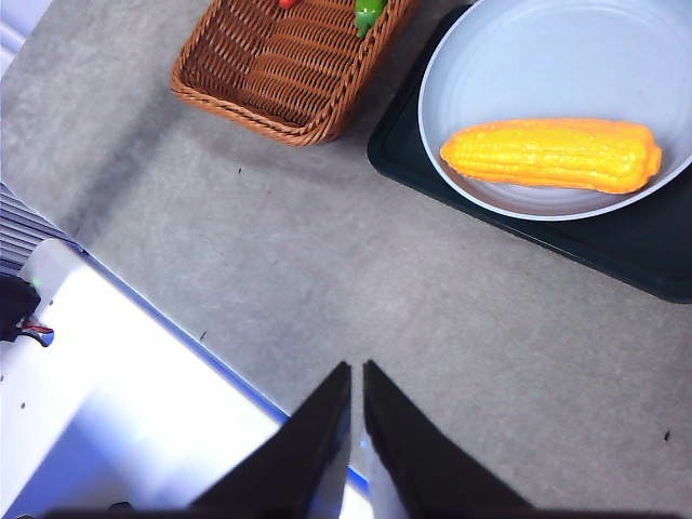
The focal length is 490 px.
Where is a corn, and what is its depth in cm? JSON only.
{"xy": [582, 154], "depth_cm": 29.8}
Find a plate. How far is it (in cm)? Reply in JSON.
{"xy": [517, 58], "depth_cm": 38.0}
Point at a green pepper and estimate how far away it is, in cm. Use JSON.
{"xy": [366, 16], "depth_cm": 40.6}
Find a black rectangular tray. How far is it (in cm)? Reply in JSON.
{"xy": [638, 243], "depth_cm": 31.0}
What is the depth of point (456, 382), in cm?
33.2
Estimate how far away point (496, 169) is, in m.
0.33
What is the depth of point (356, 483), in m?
0.34
